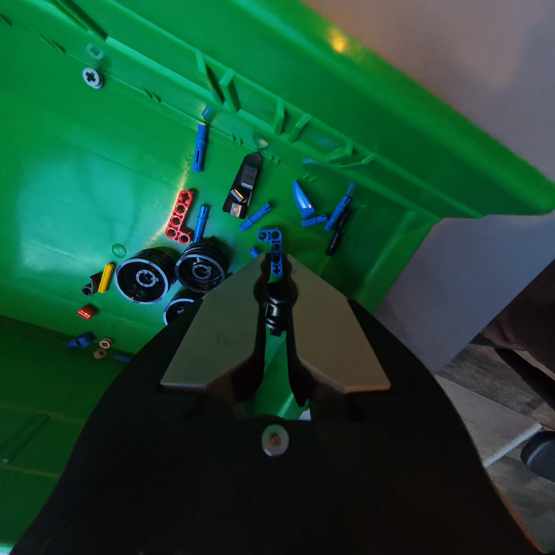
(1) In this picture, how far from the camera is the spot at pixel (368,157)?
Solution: 7.2 centimeters
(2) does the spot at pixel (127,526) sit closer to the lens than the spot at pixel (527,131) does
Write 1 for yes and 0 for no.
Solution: 1
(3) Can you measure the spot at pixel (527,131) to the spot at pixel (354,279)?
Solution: 14.1 centimeters
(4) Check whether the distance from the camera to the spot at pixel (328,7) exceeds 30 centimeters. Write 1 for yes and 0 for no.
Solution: 0
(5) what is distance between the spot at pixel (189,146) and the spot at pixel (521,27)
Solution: 18.6 centimeters
